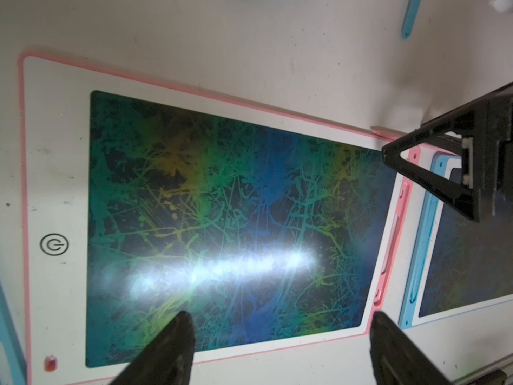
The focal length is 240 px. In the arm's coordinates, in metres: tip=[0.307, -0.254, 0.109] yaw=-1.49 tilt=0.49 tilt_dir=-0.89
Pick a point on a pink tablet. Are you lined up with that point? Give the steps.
Pink tablet: at (238, 218)
Spot straight below the gripper: (232, 239)
Error right in the image ≈ 0.004 m
Error up in the image ≈ 0.015 m
Image right, in the arm's axes = (cos(yaw), sin(yaw)) = (cos(-1.49), sin(-1.49)) = (0.081, -0.997)
Image up, in the arm's axes = (-sin(yaw), cos(yaw)) = (0.997, 0.081)
Move = error right * image right + error up * image up = 0.004 * (0.081, -0.997) + 0.015 * (0.997, 0.081) = (0.015, -0.003) m
Goal = tip + move = (0.307, -0.254) + (0.015, -0.003) = (0.322, -0.257) m
Distance to move = sqrt(0.015^2 + (-0.003)^2) = 0.015 m
Lined up (within 0.02 m)? 0.015 < 0.02, so yes
